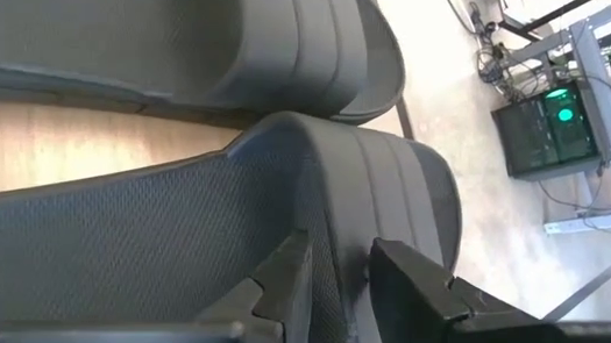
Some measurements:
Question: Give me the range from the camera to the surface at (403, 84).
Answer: 199 millimeters

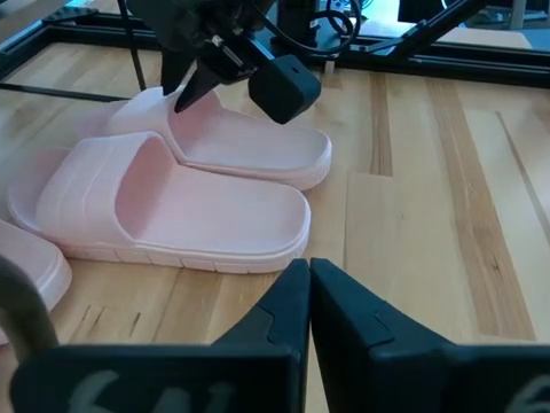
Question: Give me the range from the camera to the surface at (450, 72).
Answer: 500 millimeters

